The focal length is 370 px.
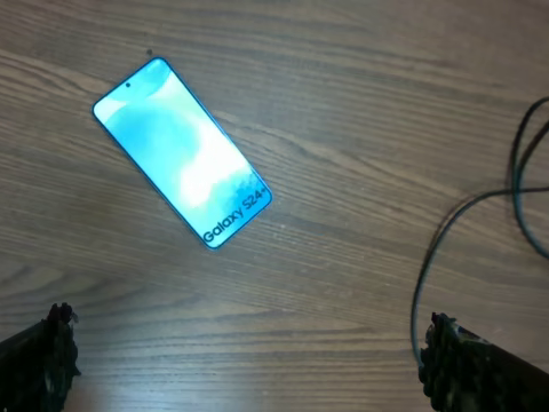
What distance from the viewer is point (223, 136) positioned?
320 millimetres

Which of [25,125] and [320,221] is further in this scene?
[320,221]

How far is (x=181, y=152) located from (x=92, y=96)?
85 millimetres

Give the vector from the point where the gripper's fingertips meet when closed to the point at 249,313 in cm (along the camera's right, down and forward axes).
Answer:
(-1.7, 6.6, 25.3)

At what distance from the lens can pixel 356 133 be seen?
14.39 inches

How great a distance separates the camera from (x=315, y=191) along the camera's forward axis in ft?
1.173

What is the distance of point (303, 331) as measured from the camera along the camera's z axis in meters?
0.365

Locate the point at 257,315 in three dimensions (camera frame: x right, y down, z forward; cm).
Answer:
(-1.6, 10.3, 35.0)

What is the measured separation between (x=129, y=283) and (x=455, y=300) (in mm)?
339

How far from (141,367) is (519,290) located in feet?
1.375

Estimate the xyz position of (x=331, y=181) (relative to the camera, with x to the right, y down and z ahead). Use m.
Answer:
(0.054, -0.024, 0.362)

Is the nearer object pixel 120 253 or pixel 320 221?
pixel 120 253

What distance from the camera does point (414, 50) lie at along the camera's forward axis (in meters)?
0.378

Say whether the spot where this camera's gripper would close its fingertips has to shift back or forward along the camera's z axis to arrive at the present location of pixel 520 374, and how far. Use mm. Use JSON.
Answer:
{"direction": "back", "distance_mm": 27}

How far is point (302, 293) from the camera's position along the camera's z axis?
36.1 centimetres

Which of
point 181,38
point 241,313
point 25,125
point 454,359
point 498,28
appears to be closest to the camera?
point 454,359

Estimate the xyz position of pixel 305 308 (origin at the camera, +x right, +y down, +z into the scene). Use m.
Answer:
(0.030, 0.100, 0.363)

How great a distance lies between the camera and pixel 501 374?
72mm

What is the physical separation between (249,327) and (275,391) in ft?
0.235

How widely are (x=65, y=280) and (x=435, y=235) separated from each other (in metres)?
0.359

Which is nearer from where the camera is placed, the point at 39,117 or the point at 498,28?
the point at 39,117

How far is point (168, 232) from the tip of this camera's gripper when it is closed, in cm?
24.2

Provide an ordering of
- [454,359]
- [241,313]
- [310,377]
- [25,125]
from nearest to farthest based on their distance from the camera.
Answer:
[454,359]
[25,125]
[241,313]
[310,377]

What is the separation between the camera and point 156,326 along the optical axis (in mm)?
324

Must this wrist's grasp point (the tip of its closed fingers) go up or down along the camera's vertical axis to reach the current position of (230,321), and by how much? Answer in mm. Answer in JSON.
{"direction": "down", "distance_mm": 73}

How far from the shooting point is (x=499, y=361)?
7.4cm

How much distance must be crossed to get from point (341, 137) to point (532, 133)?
0.763 feet
